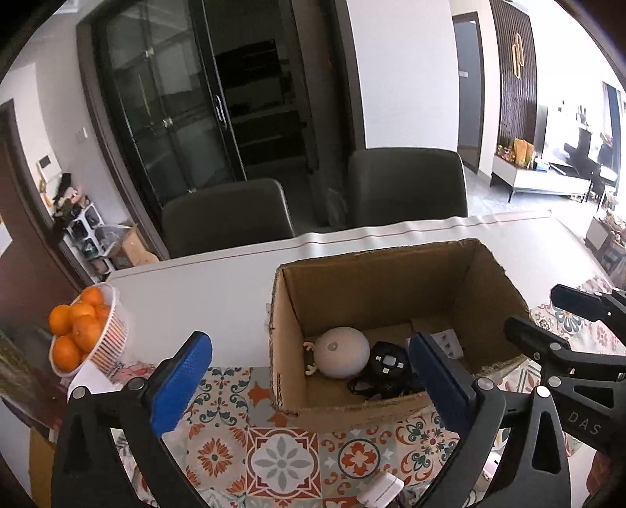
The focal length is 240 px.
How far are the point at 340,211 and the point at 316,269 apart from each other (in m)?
1.512

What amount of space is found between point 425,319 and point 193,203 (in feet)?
1.910

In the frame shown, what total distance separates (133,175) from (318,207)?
53.38 inches

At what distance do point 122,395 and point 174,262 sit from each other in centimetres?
57.6

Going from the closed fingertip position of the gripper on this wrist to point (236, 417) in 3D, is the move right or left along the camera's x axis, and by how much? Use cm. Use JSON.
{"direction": "left", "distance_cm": 10.0}

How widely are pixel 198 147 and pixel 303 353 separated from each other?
137.8 cm

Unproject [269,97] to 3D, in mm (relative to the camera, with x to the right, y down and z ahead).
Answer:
(-519, -2153, 2498)

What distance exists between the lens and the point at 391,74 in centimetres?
87.9

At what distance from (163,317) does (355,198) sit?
1.920ft

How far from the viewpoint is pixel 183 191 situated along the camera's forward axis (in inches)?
54.92

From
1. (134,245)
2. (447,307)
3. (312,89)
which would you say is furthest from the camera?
(134,245)

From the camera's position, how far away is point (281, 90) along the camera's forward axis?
2448 mm

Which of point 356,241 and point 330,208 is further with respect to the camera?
point 330,208

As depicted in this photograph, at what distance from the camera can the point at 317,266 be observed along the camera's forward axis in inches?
9.69

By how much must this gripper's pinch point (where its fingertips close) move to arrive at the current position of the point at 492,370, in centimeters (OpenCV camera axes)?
(14.0, 4.6, 0.2)

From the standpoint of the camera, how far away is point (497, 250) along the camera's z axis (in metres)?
0.412

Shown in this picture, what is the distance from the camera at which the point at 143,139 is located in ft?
3.564

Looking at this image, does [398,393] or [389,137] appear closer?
[398,393]

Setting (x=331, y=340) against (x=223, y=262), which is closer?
(x=331, y=340)

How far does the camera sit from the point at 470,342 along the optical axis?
0.845 feet

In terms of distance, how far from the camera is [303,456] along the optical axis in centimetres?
22.3

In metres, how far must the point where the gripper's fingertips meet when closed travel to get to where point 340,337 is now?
0.173

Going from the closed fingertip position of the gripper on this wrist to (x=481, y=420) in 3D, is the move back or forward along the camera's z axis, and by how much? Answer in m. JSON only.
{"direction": "back", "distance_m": 0.085}

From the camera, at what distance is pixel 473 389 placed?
61 millimetres

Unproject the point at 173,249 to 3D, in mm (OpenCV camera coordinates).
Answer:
(-387, -46, 603)

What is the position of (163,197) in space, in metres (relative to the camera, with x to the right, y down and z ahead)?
(-1.018, -0.472, 1.402)

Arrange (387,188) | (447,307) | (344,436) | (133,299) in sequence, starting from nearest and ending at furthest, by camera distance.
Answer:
(344,436)
(447,307)
(133,299)
(387,188)
